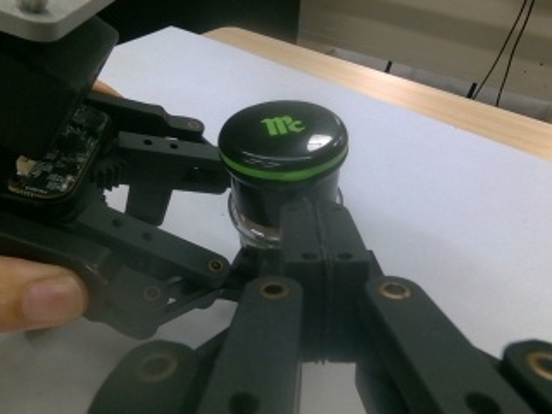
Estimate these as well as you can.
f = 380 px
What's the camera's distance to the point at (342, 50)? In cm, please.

Close to 163.5 cm.

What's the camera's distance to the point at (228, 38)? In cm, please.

Close to 52.6 cm.

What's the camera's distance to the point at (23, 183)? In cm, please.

Close to 8.8 cm.

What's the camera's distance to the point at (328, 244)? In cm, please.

Close to 9.7 cm.

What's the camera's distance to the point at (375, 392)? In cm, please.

Close to 8.2 cm.

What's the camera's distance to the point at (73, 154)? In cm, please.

Close to 9.9 cm.

